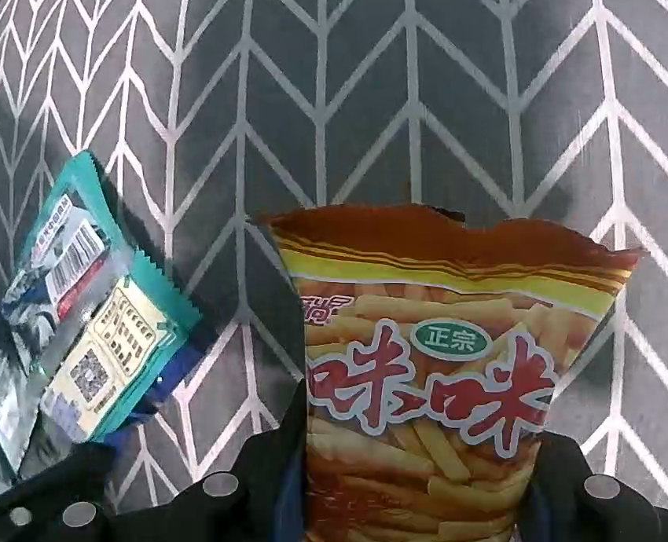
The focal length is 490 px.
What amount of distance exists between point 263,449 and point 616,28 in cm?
14.2

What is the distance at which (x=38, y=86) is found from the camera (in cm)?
19.5

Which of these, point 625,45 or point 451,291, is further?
point 625,45

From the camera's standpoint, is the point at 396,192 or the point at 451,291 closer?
the point at 451,291

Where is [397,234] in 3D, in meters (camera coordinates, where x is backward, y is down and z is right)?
(-0.087, -0.007, 0.011)

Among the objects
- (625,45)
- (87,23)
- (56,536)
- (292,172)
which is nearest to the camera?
(56,536)

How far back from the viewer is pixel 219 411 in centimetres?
16.4

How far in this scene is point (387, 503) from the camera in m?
0.085

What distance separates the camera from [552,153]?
0.392ft

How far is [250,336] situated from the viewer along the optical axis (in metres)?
0.156

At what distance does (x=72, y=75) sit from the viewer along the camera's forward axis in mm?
185

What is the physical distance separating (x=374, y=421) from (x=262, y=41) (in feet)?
0.413

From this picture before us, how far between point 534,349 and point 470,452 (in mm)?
22

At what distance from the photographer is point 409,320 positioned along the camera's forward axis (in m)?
0.084

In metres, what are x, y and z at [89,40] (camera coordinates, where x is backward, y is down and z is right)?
(-0.180, -0.101, -0.113)

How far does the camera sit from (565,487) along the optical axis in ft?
0.246

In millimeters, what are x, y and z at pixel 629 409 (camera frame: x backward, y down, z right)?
(-115, 40, 82)

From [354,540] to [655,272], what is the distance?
102 mm

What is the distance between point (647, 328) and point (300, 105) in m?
0.121

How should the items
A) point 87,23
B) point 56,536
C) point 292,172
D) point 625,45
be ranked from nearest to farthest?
point 56,536 < point 625,45 < point 292,172 < point 87,23

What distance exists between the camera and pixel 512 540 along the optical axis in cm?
8.1

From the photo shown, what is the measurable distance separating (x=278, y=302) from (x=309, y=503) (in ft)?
0.238

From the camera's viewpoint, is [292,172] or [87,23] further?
[87,23]
